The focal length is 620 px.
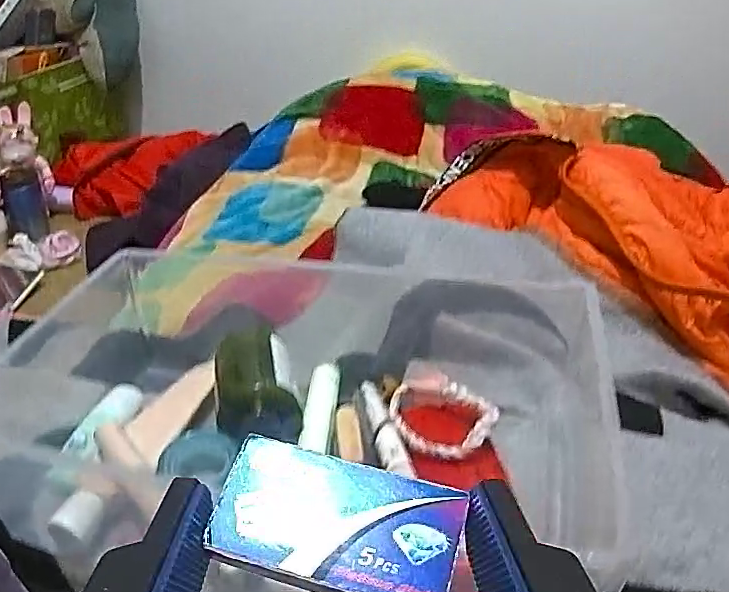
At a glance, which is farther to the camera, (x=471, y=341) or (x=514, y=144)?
(x=514, y=144)

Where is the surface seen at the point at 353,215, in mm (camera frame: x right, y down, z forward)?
(-9, -66, 508)

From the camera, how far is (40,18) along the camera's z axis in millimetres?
1578

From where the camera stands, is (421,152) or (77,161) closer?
(421,152)

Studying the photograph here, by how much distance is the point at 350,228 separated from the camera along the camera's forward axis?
19.61 inches

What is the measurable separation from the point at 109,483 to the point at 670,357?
40.3 centimetres

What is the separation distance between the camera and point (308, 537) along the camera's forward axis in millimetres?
109

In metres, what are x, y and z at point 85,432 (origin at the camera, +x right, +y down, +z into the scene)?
(-0.140, 0.067, 0.283)

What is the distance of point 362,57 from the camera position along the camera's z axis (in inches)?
67.60

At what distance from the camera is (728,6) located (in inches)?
53.10

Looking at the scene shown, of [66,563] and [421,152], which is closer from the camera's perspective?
[66,563]

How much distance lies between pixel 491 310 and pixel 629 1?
1546mm

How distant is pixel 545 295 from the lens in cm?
28.5

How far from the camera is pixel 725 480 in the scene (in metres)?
0.261

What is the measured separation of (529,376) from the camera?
1.007 feet

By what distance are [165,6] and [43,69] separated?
1.447 feet

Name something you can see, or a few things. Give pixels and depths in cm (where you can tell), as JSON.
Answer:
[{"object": "pink-white bracelet", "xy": [441, 415]}, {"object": "green bottle", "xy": [251, 370], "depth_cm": 28.3}, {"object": "clear plastic box", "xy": [596, 360]}, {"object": "grey blanket", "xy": [726, 480], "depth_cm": 26.1}, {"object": "orange duvet", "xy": [676, 240], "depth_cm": 48.9}, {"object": "small blue carton", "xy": [336, 530], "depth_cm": 11.0}]

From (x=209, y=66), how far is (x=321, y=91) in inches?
41.31
